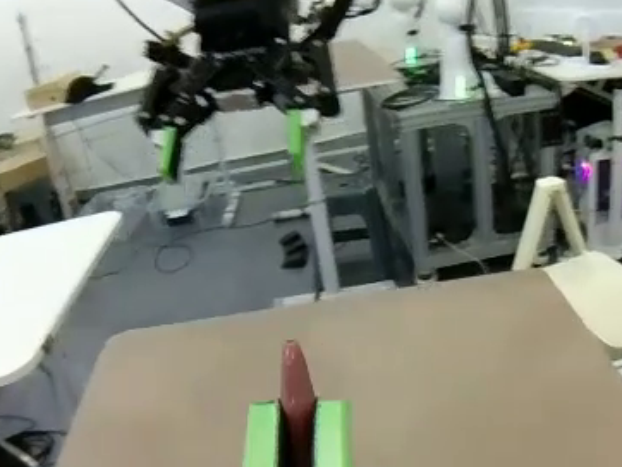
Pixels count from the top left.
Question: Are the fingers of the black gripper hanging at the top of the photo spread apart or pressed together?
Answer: They are spread apart.

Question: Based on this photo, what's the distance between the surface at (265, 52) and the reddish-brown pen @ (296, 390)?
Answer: about 0.36 meters

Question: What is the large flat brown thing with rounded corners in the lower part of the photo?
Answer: It is a tabletop.

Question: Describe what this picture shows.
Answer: A gripper with green-padded fingers holds a reddish-brown pointed object over a brown table, with another robot gripper hanging above and a cluttered lab or workshop full of equipment behind.

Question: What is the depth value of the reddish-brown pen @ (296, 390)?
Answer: about 0.14 meters

